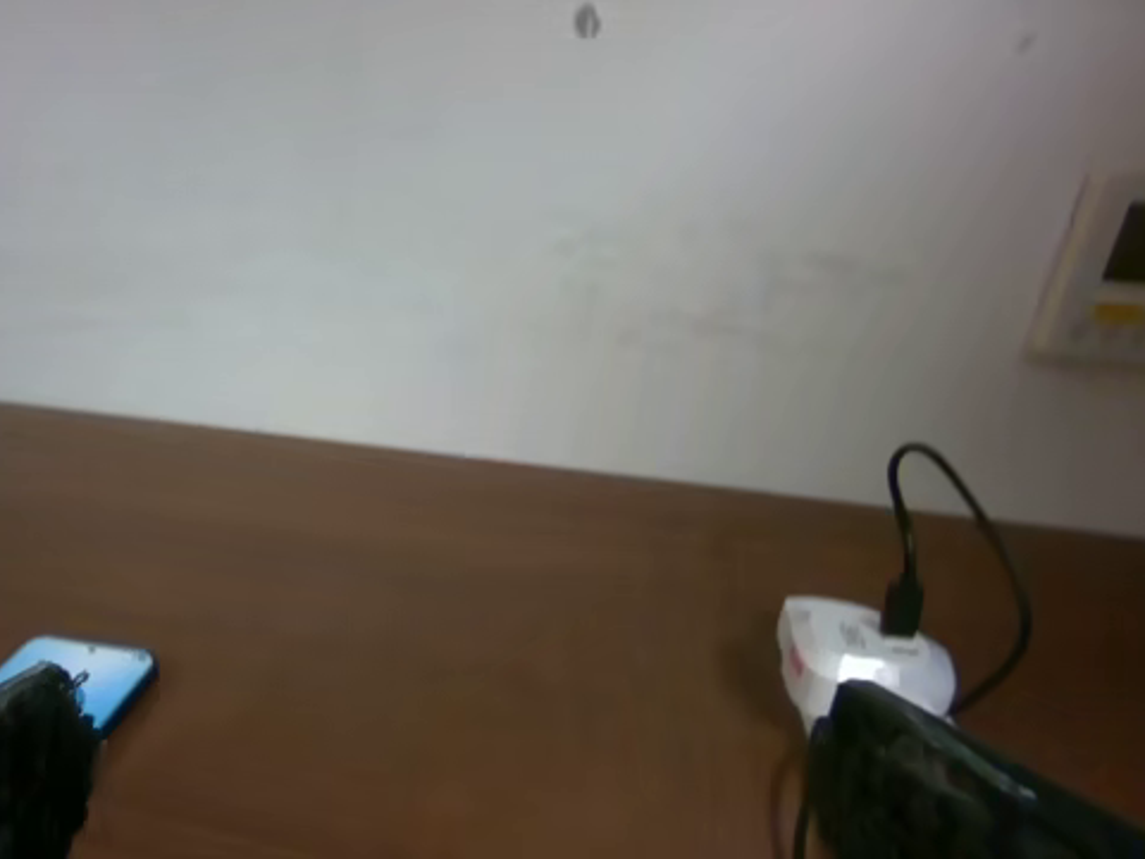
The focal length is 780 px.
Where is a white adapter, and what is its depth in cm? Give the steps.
Position in the image: (833, 647)
Opposite edges: (783, 666), (944, 649)
Apparent size = sqrt((944 - 783)^2 + (666 - 649)^2) = 162 px
True size ≈ 7.3 cm
Distance from the camera = focal length * true size / apparent size = 780 * 7.3 / 162 = 35.1 cm
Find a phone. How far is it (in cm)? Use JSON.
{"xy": [113, 669], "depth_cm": 38.8}
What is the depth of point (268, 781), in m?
0.341
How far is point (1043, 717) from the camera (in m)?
0.412
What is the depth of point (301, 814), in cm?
32.7
